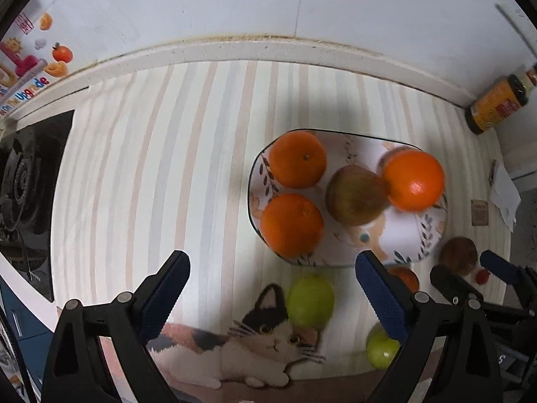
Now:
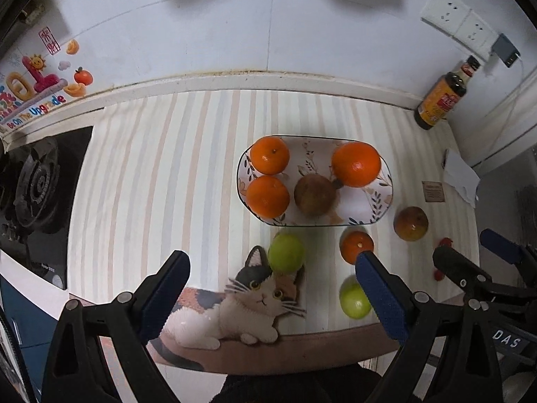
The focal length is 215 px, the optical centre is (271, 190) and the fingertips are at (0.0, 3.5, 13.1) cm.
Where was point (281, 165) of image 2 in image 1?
[314, 177]
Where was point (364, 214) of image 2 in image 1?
[412, 246]
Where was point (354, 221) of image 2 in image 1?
[401, 258]
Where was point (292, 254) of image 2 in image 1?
[318, 301]
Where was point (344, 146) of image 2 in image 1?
[400, 156]
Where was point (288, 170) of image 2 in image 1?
[322, 182]
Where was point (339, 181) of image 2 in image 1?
[387, 199]
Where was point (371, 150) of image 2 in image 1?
[434, 166]
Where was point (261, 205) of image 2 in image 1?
[283, 241]
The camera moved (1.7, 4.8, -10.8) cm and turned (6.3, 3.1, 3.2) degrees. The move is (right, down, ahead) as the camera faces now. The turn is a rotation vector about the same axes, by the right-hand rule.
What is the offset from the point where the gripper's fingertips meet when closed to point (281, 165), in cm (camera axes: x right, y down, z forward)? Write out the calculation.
Match in image 1: (314, 177)
Lens distortion: small
Corrected for the turn = (314, 177) rotated by (-6.3, -3.1, -3.2) degrees = (302, 199)
Parallax in y = 199 − 165 = 34 px
Pixels from centre = 199 − 190 = 9 px
Depth = (focal length × move down − pixels from centre × move ahead) ÷ parallax = (215 × 4.8 − 9 × (-10.8)) ÷ 34 = (1032 − (-97.2)) ÷ 34 = 1129.2 ÷ 34 = 33.2 cm
Right of the camera = (x − centre x) × depth ÷ focal length = (281 − 271) × 33.2 ÷ 215 = 1.5 cm
Down from the camera = (y − centre y) × depth ÷ focal length = (165 − 190) × 33.2 ÷ 215 = -3.9 cm
Offset = (right, down, depth) − fingertips = (1.5, -3.9, 33.2) − (0.0, 3.5, 13.1) = (1.5, -7.4, 20.1) cm
Between the fingers? no
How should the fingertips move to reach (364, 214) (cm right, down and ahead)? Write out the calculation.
Match in image 1: (412, 246)
Lens distortion: too large to triangulate
Depth ≈ 34.1 cm
Right of the camera ≈ 15.8 cm
Down from the camera ≈ 4.0 cm
Offset = (right, down, depth) − fingertips = (15.8, 4.0, 34.1) − (0.0, 3.5, 13.1) = (15.8, 0.5, 21.0) cm
Between the fingers? no
